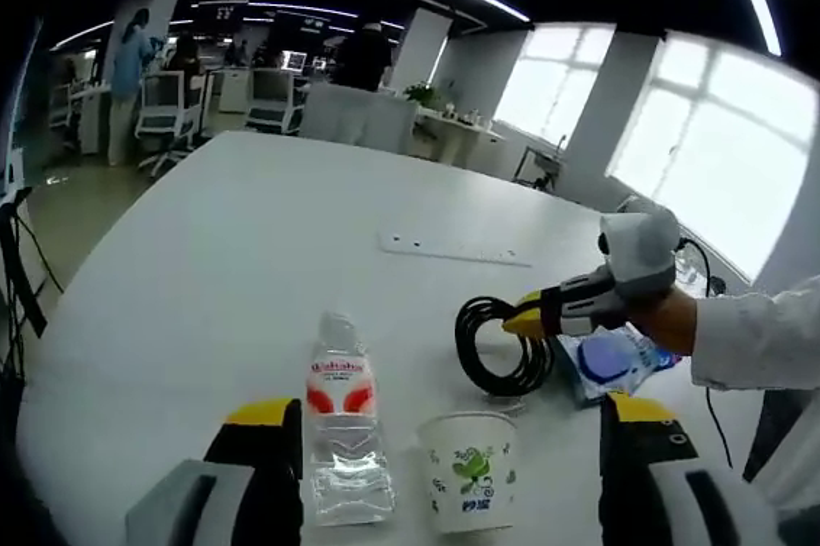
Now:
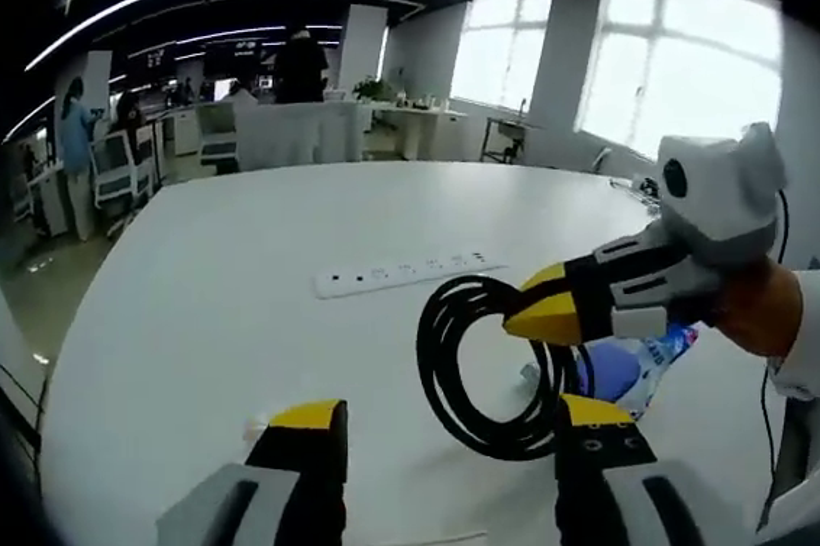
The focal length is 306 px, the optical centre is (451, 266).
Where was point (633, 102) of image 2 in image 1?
[665, 159]
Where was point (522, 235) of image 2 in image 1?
[543, 249]
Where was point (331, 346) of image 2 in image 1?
[383, 287]
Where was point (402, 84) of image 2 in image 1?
[450, 96]
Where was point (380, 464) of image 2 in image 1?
[414, 378]
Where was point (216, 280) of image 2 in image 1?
[281, 216]
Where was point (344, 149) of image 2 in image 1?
[392, 141]
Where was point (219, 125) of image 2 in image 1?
[272, 92]
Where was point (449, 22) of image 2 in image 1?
[508, 46]
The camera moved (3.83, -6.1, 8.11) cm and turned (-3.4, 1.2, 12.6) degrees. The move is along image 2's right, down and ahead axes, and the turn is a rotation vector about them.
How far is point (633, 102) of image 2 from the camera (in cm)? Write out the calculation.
In image 1: (665, 159)
Lens distortion: too large to triangulate
Estimated depth ≈ 194.1 cm
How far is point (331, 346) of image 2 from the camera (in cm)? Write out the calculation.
In image 1: (383, 287)
Lens distortion: too large to triangulate
Estimated depth ≈ 29.6 cm
